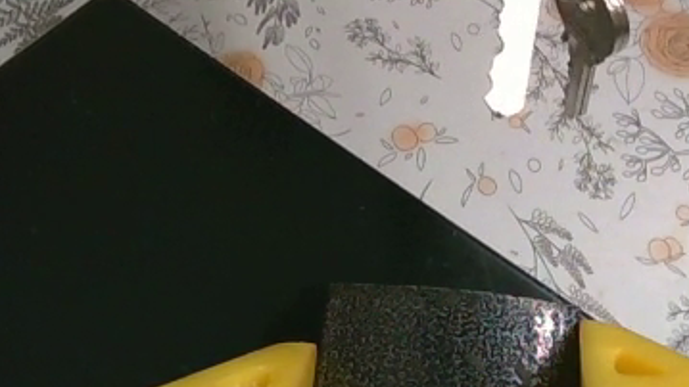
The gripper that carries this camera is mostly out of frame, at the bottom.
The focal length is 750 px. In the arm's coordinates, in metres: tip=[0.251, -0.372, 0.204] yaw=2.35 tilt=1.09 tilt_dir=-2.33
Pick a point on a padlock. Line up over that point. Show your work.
Padlock: pixel (444, 376)
Where the gripper would land: (435, 372)
Error right in the picture ≈ 0.001 m
Error up in the picture ≈ -0.003 m
Picture right, in the arm's axes = (cos(yaw), sin(yaw)) = (cos(2.35), sin(2.35)) = (-0.703, 0.711)
Picture up, in the arm's axes = (-sin(yaw), cos(yaw)) = (-0.711, -0.703)
Move = error right × picture right + error up × picture up = 0.001 × (-0.703, 0.711) + (-0.003) × (-0.711, -0.703) = (0.001, 0.003) m
Goal = tip + move = (0.251, -0.372) + (0.001, 0.003) = (0.252, -0.369) m
Distance to move = √(0.001² + 0.003²) = 0.003 m
Lined up already (within 0.02 m)? 0.003 < 0.02, so yes
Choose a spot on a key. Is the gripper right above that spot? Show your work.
Key: pixel (511, 22)
Where the gripper would land: (435, 372)
Error right in the picture ≈ 0.012 m
Error up in the picture ≈ 0.041 m
Picture right, in the arm's axes = (cos(yaw), sin(yaw)) = (cos(2.35), sin(2.35)) = (-0.703, 0.711)
Picture up, in the arm's axes = (-sin(yaw), cos(yaw)) = (-0.711, -0.703)
Move = error right × picture right + error up × picture up = 0.012 × (-0.703, 0.711) + 0.041 × (-0.711, -0.703) = (-0.038, -0.020) m
Goal = tip + move = (0.251, -0.372) + (-0.038, -0.020) = (0.213, -0.392) m
Distance to move = √((-0.038)² + (-0.020)²) = 0.043 m
Lined up (within 0.02 m)? 0.043 ≥ 0.02, so no
